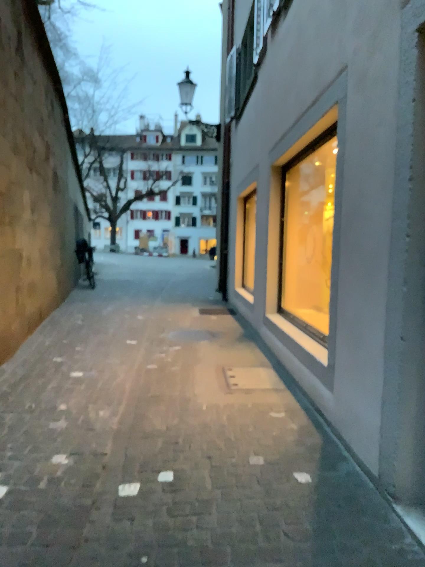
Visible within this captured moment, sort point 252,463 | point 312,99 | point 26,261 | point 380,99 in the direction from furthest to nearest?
point 26,261, point 312,99, point 252,463, point 380,99

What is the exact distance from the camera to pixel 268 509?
6.98ft

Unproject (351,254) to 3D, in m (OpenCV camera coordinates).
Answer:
(0.79, -0.13, 2.67)

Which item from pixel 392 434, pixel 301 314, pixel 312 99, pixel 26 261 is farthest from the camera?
pixel 26 261

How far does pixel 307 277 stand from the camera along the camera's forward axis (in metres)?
4.49

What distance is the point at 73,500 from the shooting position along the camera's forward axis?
2209mm

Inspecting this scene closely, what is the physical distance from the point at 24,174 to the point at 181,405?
3053 mm

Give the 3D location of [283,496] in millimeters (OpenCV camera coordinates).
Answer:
(336, 1024, 2232)

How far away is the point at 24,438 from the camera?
9.25ft

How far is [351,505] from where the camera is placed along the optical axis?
2150mm

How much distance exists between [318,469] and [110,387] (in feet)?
6.16

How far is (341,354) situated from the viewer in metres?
2.81

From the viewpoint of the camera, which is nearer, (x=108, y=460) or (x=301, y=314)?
(x=108, y=460)

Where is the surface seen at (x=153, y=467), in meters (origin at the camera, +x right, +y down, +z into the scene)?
(-0.31, 1.01, 2.53)

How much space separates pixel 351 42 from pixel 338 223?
1.01m

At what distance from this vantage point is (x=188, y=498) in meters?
2.23

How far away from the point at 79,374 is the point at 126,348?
0.89 meters

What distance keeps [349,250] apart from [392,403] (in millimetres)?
907

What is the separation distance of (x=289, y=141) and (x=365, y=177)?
188 centimetres

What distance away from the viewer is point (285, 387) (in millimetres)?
3881

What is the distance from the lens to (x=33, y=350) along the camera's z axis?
467cm

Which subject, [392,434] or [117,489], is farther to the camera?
[117,489]

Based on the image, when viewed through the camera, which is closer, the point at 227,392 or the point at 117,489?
the point at 117,489
